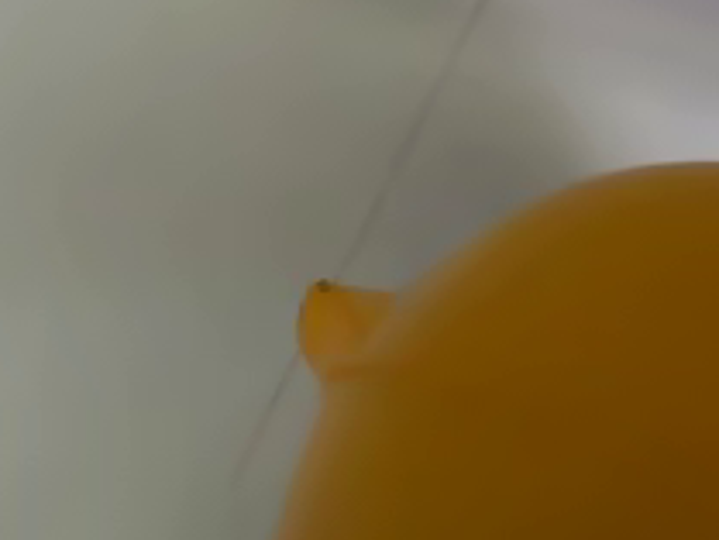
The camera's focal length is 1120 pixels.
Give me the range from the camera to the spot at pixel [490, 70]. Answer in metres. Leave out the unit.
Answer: 0.21
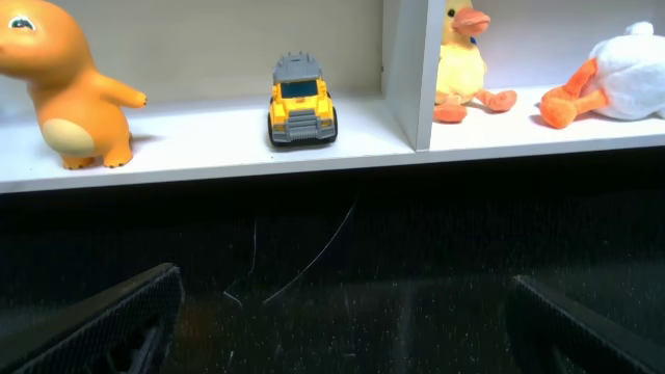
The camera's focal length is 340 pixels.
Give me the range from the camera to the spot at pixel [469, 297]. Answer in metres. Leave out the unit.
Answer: 0.28
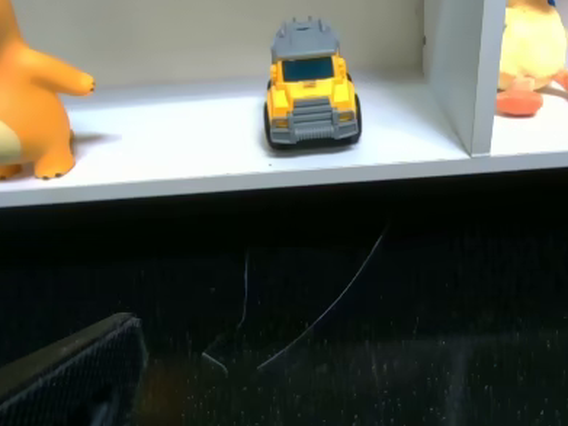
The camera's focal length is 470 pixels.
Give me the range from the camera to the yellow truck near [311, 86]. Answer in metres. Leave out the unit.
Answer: 0.31
